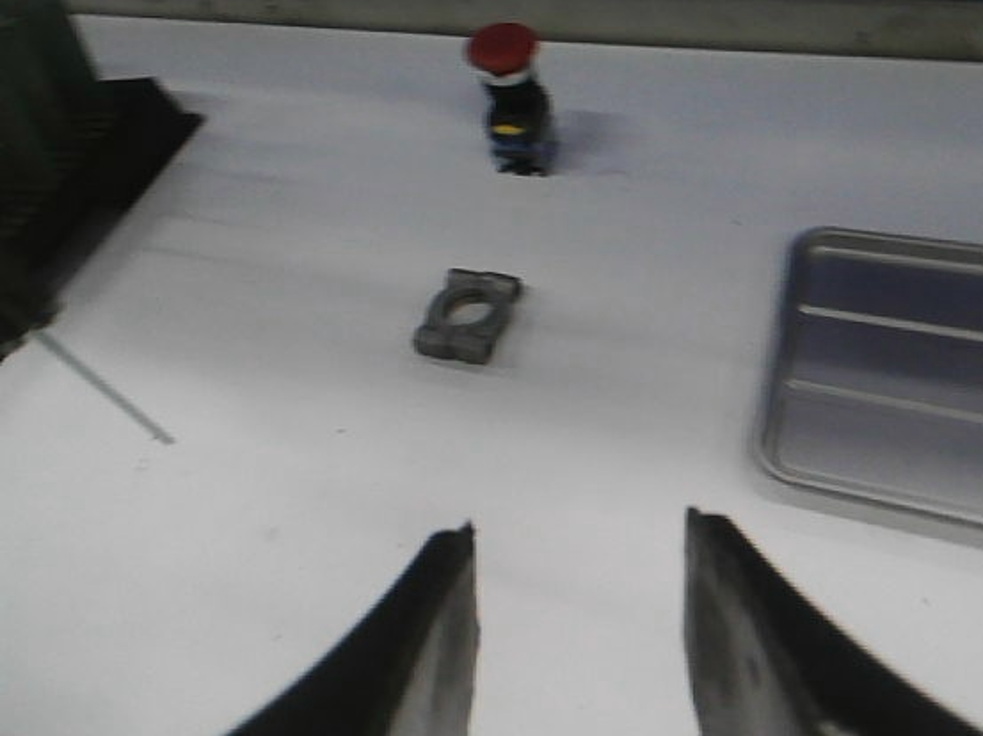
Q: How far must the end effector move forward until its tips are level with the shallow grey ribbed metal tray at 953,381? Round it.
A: about 0.26 m
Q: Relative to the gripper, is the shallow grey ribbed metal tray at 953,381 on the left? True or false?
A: false
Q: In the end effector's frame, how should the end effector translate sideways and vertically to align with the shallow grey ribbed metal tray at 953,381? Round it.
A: 0.16 m to the right / 0.08 m down
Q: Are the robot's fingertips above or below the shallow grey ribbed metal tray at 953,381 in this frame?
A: below
